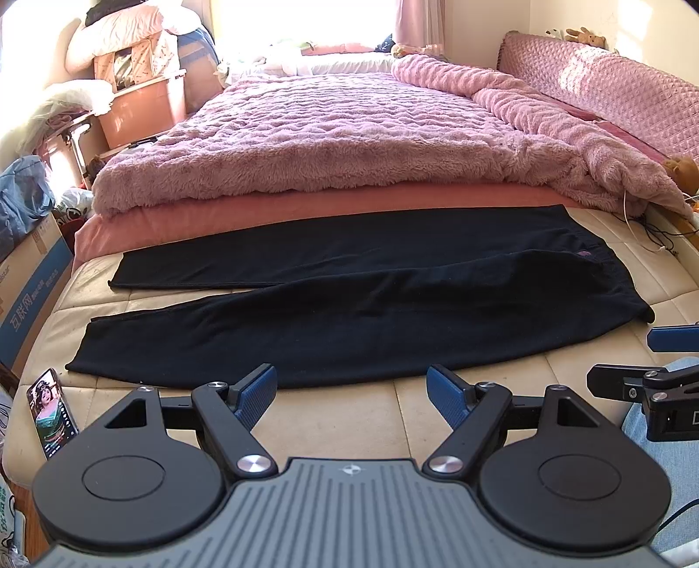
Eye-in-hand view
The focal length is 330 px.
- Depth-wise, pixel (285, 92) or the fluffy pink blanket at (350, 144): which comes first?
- the fluffy pink blanket at (350, 144)
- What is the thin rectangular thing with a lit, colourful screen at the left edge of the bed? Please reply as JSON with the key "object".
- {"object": "smartphone"}
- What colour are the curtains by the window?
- The curtain by the window is pink.
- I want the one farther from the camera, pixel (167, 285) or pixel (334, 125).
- pixel (334, 125)
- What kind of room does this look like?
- It looks like a sunlit bedroom with things piled up around the bed.
